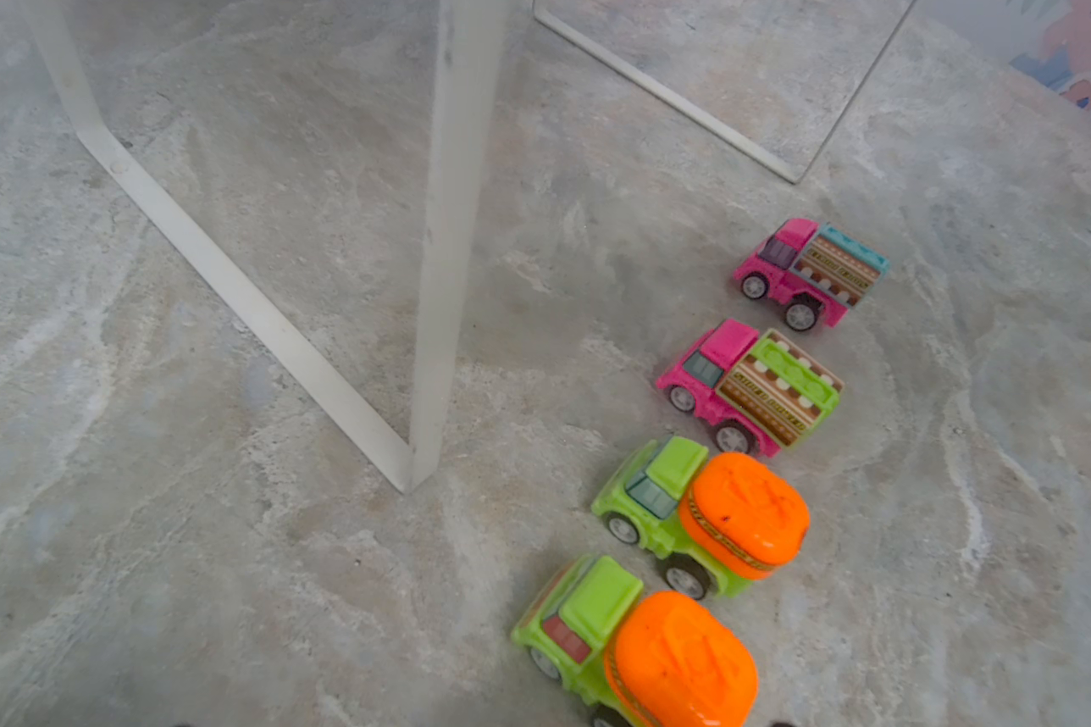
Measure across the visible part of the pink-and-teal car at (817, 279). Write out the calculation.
Physical span ≈ 4.2 cm
Endpoints: (770, 236), (850, 308)
Span in pixels = √((850 − 770)² + (308 − 236)²) = 108 px
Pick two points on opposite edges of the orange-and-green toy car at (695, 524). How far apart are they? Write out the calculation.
Physical span ≈ 3.7 cm
Endpoints: (662, 561), (753, 460)
Span in pixels = √((753 − 662)² + (561 − 460)²) = 136 px
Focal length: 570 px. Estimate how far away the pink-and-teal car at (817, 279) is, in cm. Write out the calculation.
Depth = focal length × physical span / span in pixels = 570 × 4.2 / 108 = 22.2 cm
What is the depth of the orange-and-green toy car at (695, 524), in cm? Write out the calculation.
Depth = focal length × physical span / span in pixels = 570 × 3.7 / 136 = 15.5 cm
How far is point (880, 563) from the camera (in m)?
0.190
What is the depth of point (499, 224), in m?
0.254
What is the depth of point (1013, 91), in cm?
46.3
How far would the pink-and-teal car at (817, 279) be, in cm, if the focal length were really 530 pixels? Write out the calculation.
Depth = focal length × physical span / span in pixels = 530 × 4.2 / 108 = 20.6 cm
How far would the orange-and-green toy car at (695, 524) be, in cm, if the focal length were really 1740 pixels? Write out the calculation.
Depth = focal length × physical span / span in pixels = 1740 × 3.7 / 136 = 47.3 cm
